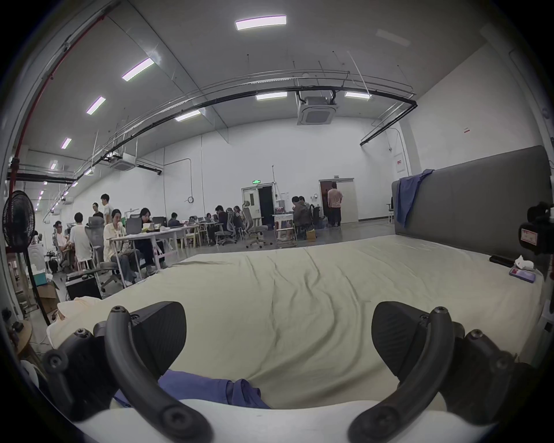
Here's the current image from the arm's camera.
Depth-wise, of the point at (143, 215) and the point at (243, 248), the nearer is the point at (143, 215).
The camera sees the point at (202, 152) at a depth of 23.6 ft.
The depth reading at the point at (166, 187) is 24.2 ft.
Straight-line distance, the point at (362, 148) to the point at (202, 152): 25.9 ft.
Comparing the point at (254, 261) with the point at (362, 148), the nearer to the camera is the point at (254, 261).
